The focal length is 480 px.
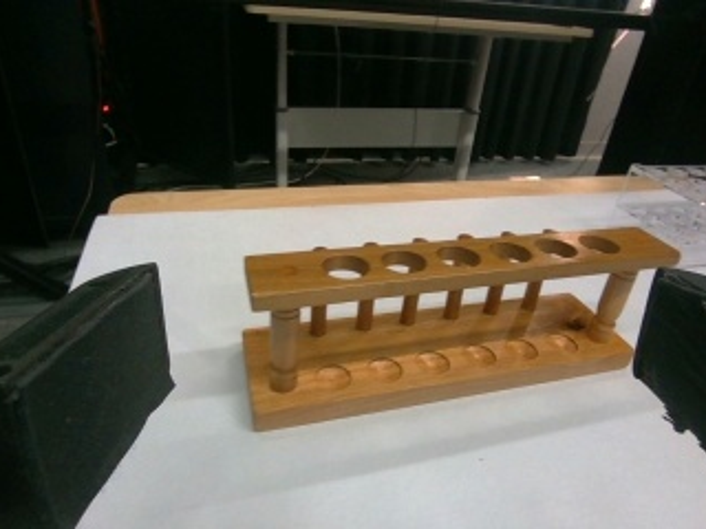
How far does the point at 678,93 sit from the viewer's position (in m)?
1.369

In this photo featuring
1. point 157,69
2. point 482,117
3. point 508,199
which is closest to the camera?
point 508,199

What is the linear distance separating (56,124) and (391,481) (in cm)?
134.1

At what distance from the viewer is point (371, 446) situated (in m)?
0.244

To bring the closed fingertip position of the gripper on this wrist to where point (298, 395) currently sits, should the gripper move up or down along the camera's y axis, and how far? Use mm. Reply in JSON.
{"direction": "down", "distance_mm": 61}

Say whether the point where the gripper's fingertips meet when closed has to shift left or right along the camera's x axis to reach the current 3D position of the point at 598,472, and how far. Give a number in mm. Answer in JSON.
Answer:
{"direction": "right", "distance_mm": 114}

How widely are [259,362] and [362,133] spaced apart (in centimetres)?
167.8

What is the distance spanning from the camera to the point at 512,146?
2.553 meters

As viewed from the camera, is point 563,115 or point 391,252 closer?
point 391,252

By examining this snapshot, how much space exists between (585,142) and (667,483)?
2895 millimetres

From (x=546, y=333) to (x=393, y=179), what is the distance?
1.974m

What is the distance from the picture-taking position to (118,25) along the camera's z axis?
1781 millimetres

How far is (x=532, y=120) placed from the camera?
252.5 centimetres

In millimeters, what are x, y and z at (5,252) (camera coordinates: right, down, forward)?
(-930, -32, 1279)

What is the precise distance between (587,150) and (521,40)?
2.813ft

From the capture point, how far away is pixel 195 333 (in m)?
0.307

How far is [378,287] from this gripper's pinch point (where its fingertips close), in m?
0.106

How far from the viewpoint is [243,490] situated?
0.218m

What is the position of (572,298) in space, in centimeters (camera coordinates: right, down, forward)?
(16.1, 2.5, 34.9)

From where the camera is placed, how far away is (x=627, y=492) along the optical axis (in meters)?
0.231

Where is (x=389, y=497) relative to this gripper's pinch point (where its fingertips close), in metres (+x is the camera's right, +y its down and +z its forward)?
(0.007, 0.100, 0.107)

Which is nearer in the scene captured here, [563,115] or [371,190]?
[371,190]

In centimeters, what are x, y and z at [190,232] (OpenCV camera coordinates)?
(-14.1, -2.8, 41.8)

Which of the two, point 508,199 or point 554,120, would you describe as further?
point 554,120

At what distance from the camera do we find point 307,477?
22.6cm

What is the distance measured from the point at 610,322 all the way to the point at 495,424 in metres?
0.105

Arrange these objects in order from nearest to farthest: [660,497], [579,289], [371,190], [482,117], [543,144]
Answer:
[660,497], [579,289], [371,190], [482,117], [543,144]
